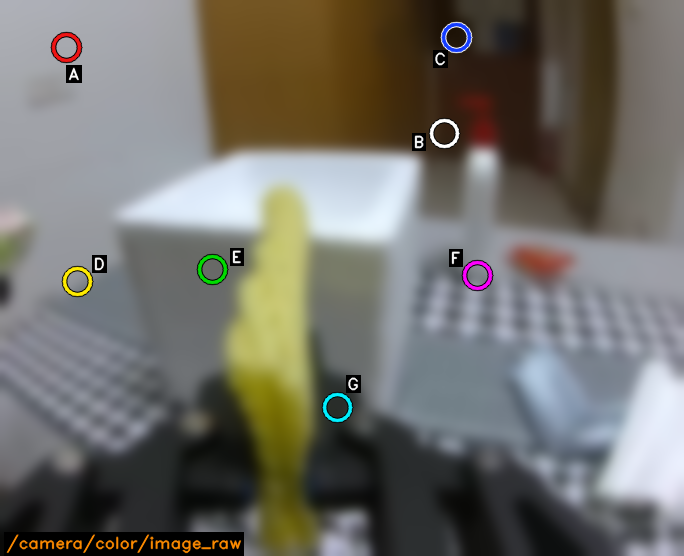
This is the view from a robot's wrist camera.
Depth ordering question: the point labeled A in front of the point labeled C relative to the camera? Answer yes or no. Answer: yes
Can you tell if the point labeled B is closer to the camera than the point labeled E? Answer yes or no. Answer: no
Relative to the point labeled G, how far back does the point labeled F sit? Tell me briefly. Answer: About 38.1cm.
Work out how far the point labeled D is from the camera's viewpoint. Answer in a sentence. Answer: The depth is 115.1cm.
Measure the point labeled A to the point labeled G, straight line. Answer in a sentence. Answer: My estimate is 134.1cm.
